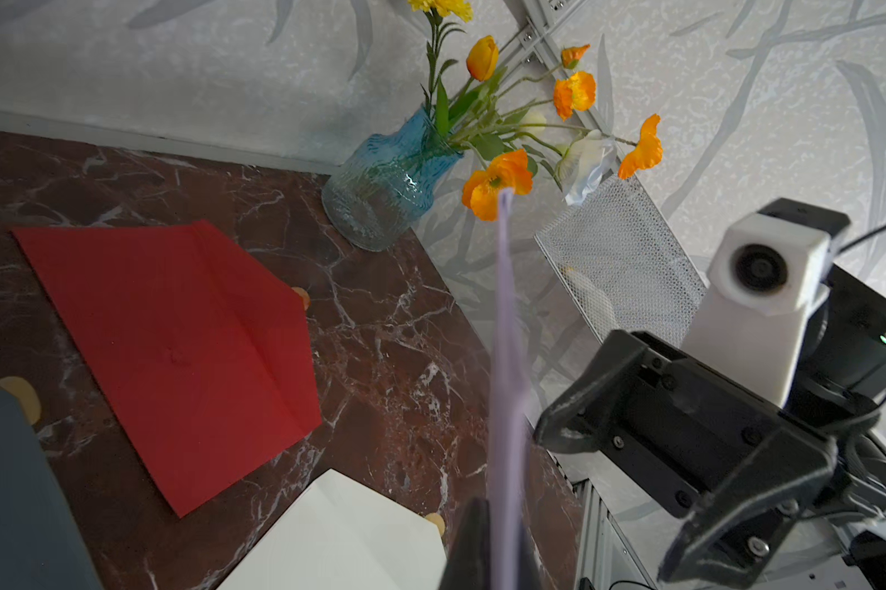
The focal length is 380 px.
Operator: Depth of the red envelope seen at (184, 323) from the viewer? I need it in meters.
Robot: 0.317 m
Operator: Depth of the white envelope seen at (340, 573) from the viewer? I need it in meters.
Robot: 0.319 m
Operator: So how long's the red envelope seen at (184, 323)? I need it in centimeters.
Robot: 22.0 cm
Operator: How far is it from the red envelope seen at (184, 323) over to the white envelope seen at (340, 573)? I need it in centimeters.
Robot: 23.9 cm
